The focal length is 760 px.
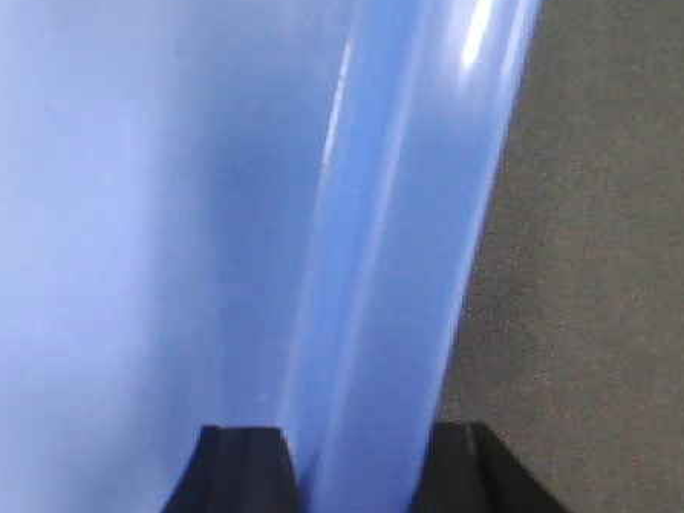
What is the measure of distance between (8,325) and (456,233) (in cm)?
9.0

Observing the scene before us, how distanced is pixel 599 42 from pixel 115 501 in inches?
11.38

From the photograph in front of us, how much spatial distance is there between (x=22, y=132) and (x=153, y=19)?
3.1 centimetres

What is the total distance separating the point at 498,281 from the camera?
1.072 feet

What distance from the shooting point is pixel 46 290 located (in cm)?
14.3

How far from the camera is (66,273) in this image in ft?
0.468

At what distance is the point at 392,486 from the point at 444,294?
0.026 meters

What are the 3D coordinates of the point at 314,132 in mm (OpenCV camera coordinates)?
(-5, -23, 141)

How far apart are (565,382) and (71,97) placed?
0.245 m

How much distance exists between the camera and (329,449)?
100 millimetres

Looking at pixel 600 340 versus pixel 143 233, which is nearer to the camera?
pixel 143 233

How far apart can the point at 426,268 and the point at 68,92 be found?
7.6 cm

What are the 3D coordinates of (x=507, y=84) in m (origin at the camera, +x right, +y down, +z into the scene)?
(0.022, -0.023, 0.104)

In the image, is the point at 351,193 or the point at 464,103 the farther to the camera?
the point at 351,193

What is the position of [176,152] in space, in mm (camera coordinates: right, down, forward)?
(-31, -19, 141)

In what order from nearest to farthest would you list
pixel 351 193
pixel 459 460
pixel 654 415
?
1. pixel 459 460
2. pixel 351 193
3. pixel 654 415

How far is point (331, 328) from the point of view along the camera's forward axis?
13.6cm

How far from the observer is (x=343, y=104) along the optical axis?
13.9 centimetres

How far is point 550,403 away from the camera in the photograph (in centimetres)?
31.8

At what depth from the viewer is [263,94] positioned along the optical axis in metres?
0.141

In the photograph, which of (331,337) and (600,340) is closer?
(331,337)

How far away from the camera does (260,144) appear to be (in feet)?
0.467

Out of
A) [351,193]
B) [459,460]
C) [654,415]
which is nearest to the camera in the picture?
[459,460]
